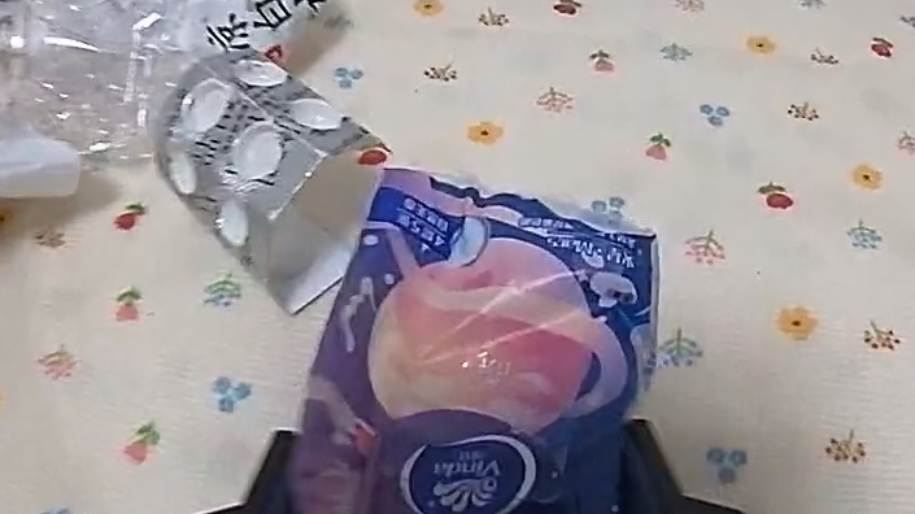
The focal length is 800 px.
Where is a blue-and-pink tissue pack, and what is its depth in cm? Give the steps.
Position in the image: (480, 366)
Edge pixels: (307, 388), (622, 423)
Span in the image = √((622 - 307)² + (423 - 388)²) = 317 px
True span ≈ 4.8 cm
Depth = focal length × true span / span in the image = 800 × 4.8 / 317 = 12.1 cm
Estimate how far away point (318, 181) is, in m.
0.135
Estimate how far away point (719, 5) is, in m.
0.209
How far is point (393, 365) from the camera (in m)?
0.120
